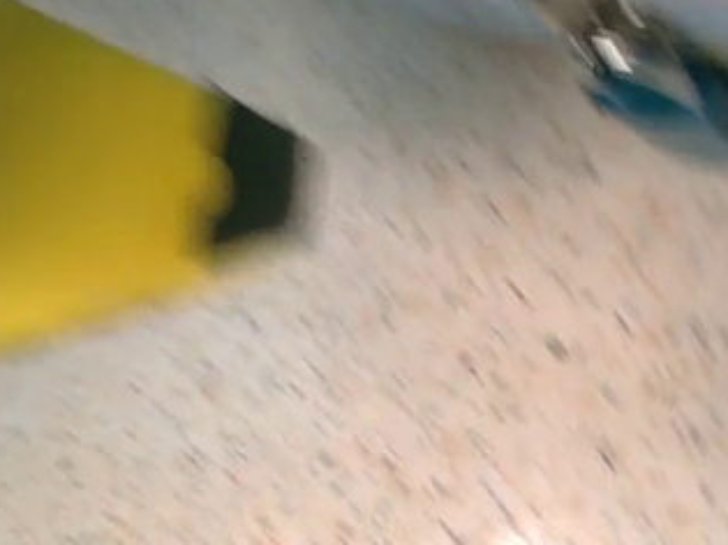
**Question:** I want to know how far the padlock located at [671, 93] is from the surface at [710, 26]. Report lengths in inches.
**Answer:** Just about 0.8 in.

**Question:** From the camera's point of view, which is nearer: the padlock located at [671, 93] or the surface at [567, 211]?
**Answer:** I'd say the padlock located at [671, 93].

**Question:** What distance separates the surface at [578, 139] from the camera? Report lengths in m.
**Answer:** 0.185 m, roughly.

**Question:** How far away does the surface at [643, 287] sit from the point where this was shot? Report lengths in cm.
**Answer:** 16.8 cm or so.

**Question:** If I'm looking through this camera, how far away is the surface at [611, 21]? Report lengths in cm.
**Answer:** It's roughly 12.9 cm from the lens.

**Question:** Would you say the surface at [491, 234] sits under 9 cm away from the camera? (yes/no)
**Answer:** no

